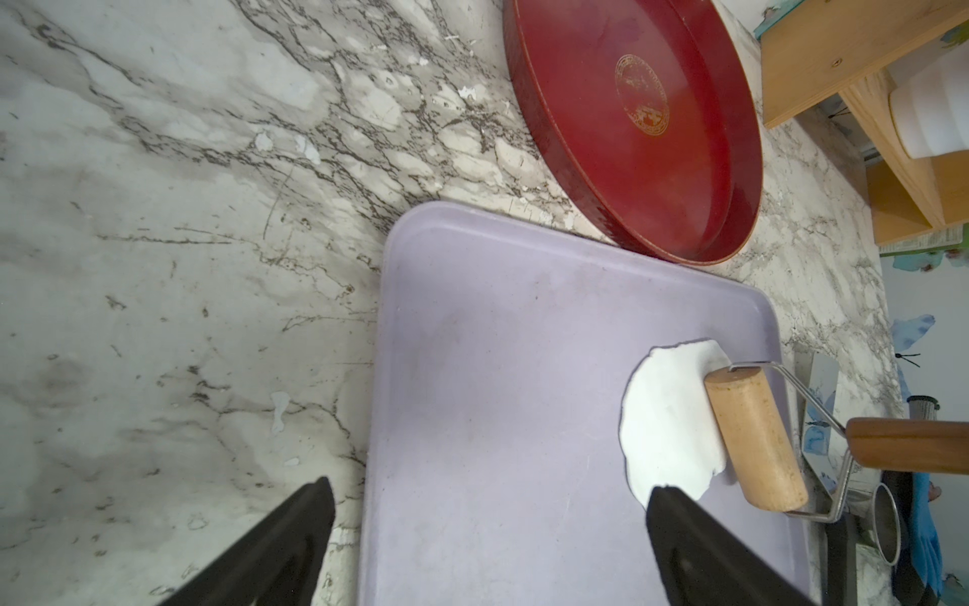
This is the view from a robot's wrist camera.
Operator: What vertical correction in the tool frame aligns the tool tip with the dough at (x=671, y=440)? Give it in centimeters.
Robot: down 10.6
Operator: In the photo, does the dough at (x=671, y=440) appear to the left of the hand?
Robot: no
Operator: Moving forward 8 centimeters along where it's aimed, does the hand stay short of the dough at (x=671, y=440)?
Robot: yes
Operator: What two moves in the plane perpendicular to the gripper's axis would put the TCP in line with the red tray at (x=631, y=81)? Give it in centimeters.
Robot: right 12.4; up 12.0
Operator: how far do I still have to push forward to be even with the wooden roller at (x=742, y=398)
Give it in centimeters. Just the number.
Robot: 13.4
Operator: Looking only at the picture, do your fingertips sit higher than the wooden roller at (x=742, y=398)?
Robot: no
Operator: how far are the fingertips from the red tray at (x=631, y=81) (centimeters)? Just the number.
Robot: 33.4
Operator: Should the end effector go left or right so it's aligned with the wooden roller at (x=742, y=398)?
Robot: right
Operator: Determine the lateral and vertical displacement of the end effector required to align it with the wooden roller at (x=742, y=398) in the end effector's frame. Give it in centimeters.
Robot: right 18.7; down 8.1
